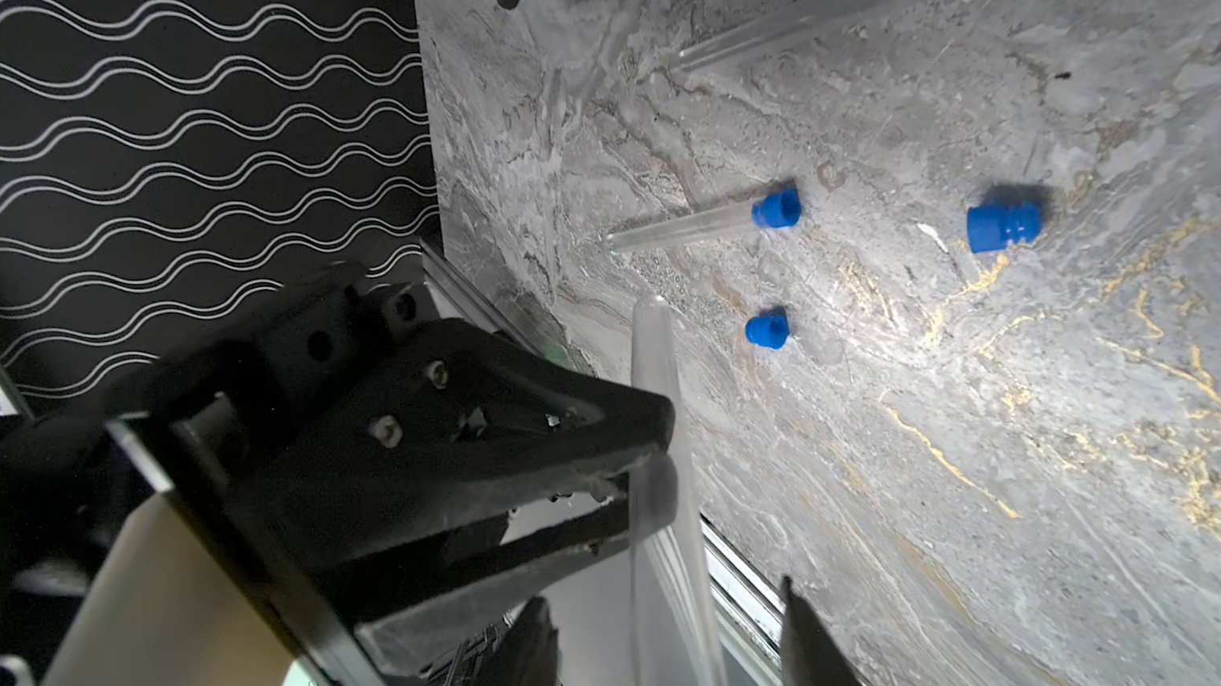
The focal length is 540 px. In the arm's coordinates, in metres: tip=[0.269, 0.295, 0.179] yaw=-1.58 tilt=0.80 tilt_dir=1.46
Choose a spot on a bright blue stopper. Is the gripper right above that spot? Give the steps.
Bright blue stopper: at (1003, 225)
Where the gripper would land: (997, 343)
Offset right in the picture ~ -0.003 m
Offset up in the picture ~ 0.045 m
Picture right, in the arm's axes = (cos(yaw), sin(yaw)) = (cos(-1.58), sin(-1.58)) = (-0.009, -1.000)
Picture up, in the arm's axes = (-sin(yaw), cos(yaw)) = (1.000, -0.009)
Move = offset right * picture right + offset up * picture up = -0.003 * (-0.009, -1.000) + 0.045 * (1.000, -0.009) = (0.045, 0.003) m
New position = tip + move = (0.269, 0.295) + (0.045, 0.003) = (0.314, 0.298) m
Length of the move = sqrt(0.045**2 + 0.003**2) = 0.045 m
Lined up (within 0.02 m)? 0.045 >= 0.02, so no
